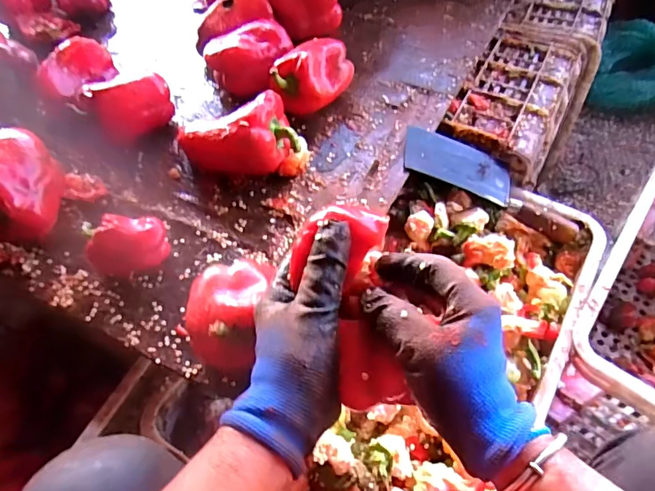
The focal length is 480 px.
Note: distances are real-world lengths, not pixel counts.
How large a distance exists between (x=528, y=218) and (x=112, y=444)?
519 mm

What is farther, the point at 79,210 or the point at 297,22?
the point at 297,22

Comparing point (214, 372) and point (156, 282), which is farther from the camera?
point (156, 282)

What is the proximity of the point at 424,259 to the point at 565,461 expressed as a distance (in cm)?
14.8

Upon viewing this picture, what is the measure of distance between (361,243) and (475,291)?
87 mm

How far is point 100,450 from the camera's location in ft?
1.024

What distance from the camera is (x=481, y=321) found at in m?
0.300

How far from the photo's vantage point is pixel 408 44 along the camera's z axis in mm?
747

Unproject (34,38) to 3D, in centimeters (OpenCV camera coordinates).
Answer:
(-45.8, -32.5, 76.2)

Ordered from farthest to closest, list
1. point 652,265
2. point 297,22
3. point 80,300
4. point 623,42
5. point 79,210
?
point 623,42, point 652,265, point 297,22, point 79,210, point 80,300

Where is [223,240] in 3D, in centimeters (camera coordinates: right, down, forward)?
(-11.5, -0.6, 53.0)

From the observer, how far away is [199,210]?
1.831 feet

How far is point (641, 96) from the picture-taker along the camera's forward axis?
1139 millimetres

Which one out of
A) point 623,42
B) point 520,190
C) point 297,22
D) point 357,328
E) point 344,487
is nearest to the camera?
point 357,328

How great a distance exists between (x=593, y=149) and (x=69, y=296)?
3.609 ft

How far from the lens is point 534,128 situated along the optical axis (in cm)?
65.7

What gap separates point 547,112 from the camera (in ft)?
2.219

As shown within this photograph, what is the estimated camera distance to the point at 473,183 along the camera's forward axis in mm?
604

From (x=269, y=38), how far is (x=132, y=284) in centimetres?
37.5

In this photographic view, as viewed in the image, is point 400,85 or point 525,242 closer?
point 525,242

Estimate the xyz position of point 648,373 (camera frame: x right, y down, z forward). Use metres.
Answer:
(0.520, 0.207, 0.752)

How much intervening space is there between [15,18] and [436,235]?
745 mm

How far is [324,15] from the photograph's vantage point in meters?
0.719
